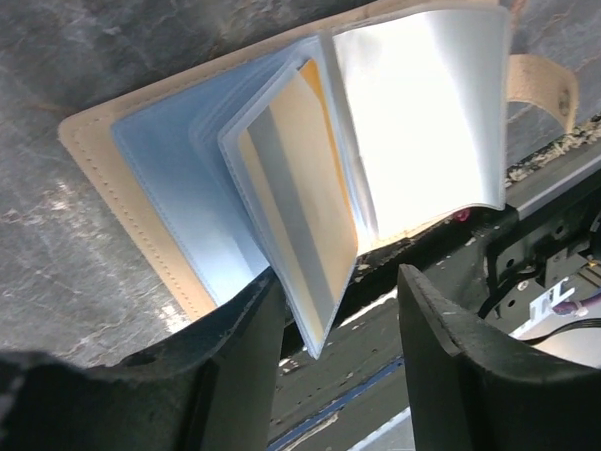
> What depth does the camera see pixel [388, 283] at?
230mm
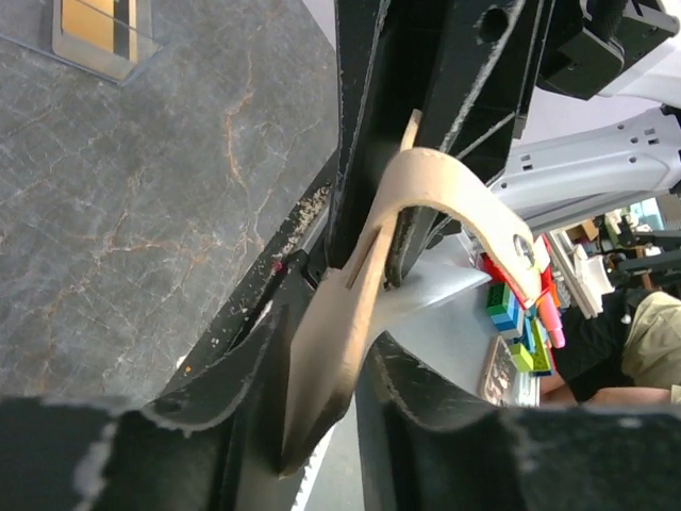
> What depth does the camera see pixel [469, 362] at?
702mm
